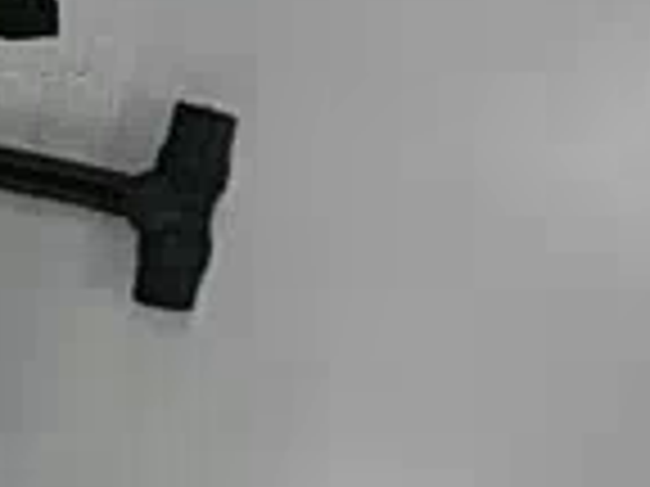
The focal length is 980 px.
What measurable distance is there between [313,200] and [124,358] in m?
0.091

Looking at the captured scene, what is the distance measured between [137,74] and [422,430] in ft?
0.607

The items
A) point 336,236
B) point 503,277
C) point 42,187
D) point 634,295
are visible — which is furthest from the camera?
point 634,295

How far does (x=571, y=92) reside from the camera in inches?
16.04

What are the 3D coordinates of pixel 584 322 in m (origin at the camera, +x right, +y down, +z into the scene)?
(0.118, 0.036, 0.433)

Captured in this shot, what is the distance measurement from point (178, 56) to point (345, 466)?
0.175 metres

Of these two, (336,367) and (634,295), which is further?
(634,295)

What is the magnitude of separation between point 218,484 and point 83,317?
86 mm

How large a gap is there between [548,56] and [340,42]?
9.2 cm

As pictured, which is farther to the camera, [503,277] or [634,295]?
[634,295]

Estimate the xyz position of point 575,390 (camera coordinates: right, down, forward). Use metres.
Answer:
(0.116, 0.068, 0.439)

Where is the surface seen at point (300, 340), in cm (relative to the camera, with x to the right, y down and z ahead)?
(-0.9, 3.8, 38.3)

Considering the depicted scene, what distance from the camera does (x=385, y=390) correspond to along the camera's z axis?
1.319ft

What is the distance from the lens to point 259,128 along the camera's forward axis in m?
0.362

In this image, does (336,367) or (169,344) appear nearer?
(169,344)

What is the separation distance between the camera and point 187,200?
0.336 m

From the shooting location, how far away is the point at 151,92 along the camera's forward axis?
1.134 feet

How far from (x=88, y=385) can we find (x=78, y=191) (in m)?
0.073

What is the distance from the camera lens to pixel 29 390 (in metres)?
0.349

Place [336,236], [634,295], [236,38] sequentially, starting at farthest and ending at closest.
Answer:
[634,295] → [336,236] → [236,38]

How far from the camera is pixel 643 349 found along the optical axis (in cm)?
44.9

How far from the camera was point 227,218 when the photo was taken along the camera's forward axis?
0.364 metres

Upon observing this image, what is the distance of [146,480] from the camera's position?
0.371 m
